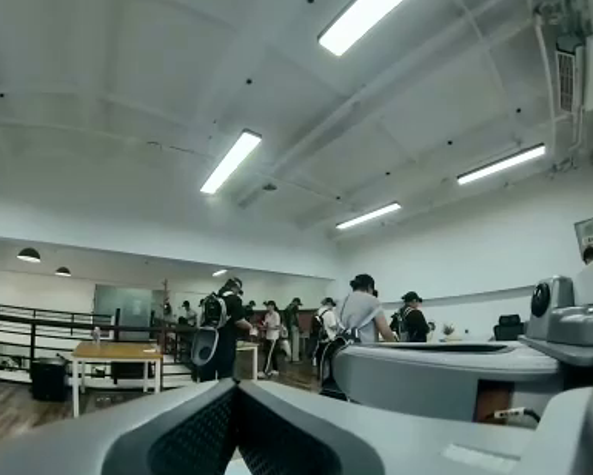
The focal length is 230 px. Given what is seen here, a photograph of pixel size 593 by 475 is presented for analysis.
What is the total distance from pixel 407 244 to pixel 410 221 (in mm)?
472

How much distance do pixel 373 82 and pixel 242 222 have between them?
309.1 centimetres

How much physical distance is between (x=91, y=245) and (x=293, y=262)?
3.758 metres

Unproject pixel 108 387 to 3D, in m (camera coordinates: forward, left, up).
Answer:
(1.974, 2.357, -1.955)

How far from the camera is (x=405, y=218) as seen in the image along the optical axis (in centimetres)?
474.8

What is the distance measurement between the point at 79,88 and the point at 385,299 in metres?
5.973

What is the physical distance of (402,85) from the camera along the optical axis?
223.3 centimetres

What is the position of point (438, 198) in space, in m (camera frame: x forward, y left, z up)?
(4.289, -2.669, 0.765)

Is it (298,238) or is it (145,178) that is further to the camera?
(298,238)

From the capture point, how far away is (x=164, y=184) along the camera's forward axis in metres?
3.483

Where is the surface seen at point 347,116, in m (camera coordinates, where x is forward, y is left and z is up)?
(2.646, -0.623, 1.390)

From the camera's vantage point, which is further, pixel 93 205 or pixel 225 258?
pixel 225 258

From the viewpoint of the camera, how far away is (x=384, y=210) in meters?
3.719

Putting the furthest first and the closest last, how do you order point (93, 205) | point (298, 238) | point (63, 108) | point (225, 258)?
point (298, 238) > point (225, 258) > point (93, 205) > point (63, 108)

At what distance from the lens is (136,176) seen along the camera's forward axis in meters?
3.185

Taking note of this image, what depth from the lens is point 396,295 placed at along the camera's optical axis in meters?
4.632

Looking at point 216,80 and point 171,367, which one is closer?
point 216,80

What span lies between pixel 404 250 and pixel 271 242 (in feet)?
8.841

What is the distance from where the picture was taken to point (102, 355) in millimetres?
1605

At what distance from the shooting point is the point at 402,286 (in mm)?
4597

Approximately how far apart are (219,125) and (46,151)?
2.768m

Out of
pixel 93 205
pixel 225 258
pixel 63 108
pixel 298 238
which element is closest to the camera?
pixel 63 108

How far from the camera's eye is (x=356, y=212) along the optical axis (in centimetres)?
467.0
